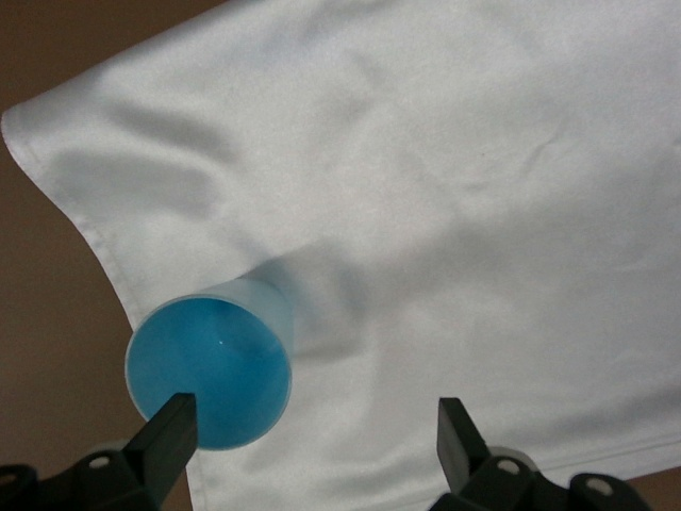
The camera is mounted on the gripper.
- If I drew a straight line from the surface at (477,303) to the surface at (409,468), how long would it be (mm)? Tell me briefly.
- The straight-line distance between the surface at (477,303) and the surface at (409,468) is 121 mm.
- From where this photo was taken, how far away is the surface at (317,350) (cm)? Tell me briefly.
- The range from the camera to the surface at (317,350) is 26.7 cm.
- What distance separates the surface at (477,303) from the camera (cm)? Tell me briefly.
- Seen from the camera, the surface at (477,303) lies at a depth of 25.3 cm.
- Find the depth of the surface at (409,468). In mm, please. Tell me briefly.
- The surface at (409,468) lies at roughly 274 mm from the camera.
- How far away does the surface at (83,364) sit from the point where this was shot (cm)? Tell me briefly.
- From the viewpoint of this photo, the surface at (83,364) is 28.9 cm away.
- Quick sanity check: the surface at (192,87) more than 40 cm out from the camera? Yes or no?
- no
